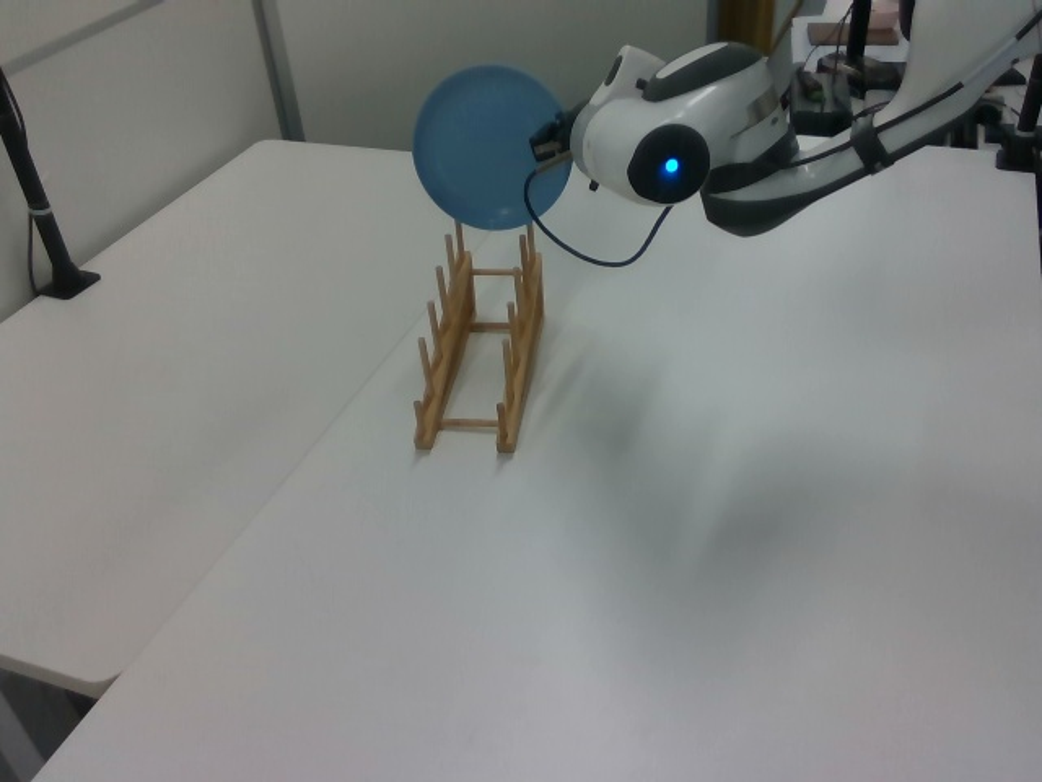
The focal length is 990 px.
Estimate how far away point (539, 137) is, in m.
1.096
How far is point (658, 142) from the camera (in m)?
0.851
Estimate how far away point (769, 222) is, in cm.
93.6
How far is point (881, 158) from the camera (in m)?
0.895
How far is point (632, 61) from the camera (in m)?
0.971
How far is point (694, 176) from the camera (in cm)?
86.5
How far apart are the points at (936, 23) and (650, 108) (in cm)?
24.1
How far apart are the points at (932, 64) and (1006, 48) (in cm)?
5.7
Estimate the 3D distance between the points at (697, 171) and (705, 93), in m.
0.072
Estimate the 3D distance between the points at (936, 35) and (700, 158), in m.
0.212
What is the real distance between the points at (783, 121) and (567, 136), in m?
0.232
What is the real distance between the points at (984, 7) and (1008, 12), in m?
0.019
